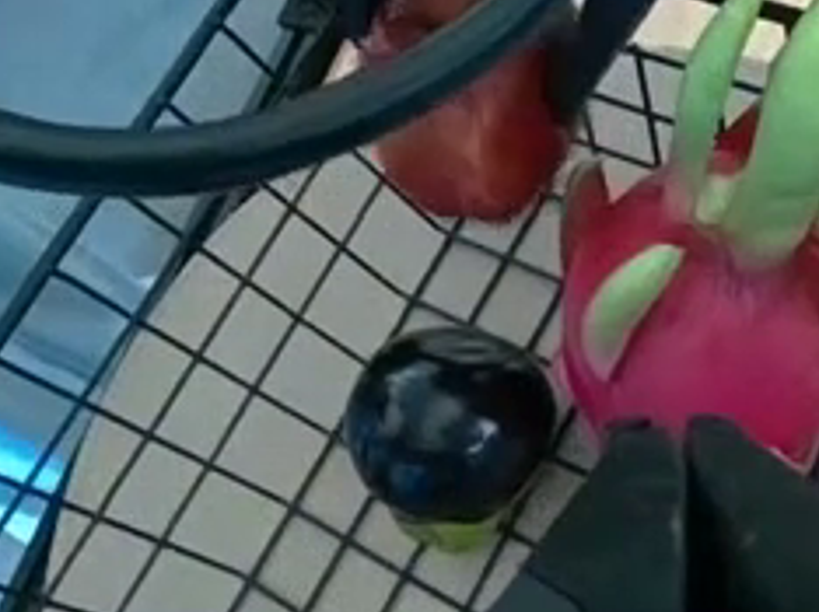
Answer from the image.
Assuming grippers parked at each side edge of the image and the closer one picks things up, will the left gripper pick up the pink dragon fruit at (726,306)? no
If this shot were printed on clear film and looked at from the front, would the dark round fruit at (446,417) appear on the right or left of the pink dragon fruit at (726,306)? left
